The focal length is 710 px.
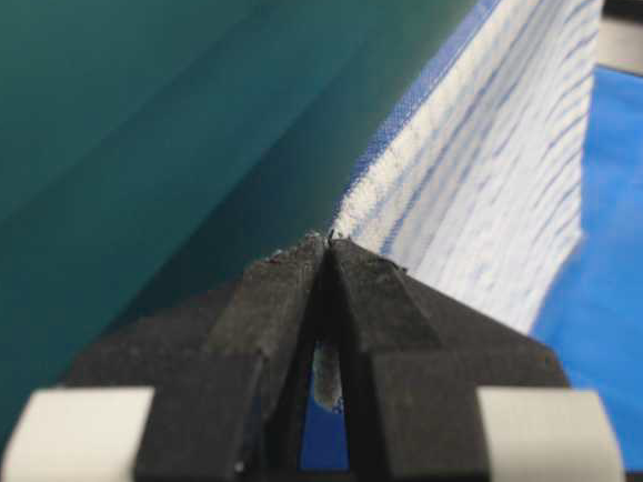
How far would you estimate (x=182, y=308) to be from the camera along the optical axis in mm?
110

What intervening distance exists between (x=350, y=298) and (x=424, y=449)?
4.8cm

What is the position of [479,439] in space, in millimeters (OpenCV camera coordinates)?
(16, 20, 73)

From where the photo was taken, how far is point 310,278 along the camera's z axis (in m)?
0.139

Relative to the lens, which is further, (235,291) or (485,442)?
(235,291)

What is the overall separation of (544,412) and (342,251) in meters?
0.080

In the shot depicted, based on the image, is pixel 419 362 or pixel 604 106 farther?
pixel 604 106

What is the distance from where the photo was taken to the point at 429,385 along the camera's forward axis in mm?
80

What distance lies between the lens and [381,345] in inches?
3.60

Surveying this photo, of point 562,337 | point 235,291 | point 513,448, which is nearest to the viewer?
point 513,448

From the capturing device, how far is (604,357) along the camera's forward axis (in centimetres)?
44.9

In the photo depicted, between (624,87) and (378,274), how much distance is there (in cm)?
59.5

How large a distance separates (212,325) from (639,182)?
53.3cm

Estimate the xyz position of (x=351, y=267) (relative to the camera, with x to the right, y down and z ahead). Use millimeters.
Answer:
(6, 5, 136)

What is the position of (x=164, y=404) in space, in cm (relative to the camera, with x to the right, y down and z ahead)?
(-1.7, 1.8, 7.6)

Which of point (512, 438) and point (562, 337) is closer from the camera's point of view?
point (512, 438)

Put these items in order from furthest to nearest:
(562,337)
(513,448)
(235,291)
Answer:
(562,337), (235,291), (513,448)

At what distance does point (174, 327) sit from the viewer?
100 mm

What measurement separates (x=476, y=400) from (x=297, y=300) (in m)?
0.047

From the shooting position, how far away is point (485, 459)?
7.2 centimetres

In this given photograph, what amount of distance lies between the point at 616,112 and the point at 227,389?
2.026 feet

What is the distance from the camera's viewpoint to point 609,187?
55.6 cm

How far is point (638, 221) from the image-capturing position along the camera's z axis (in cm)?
52.8
